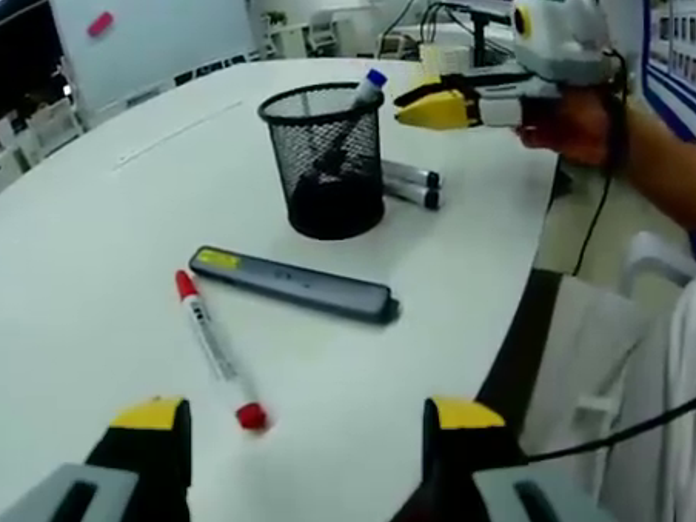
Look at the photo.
- Find the distance between the spot at x=228, y=353 and the camera. [centimetres] A rough figure will do.
- 18 centimetres.
- What's the depth of the spot at x=399, y=391 in this frame in centimetres? A rough figure will do.
- 16 centimetres.
- The spot at x=122, y=100 to the spot at x=74, y=447, how far in centimetres? A rough figure will do.
- 134 centimetres.
- Is the spot at x=122, y=100 or the spot at x=384, y=245 the nearer one?
- The spot at x=384, y=245.
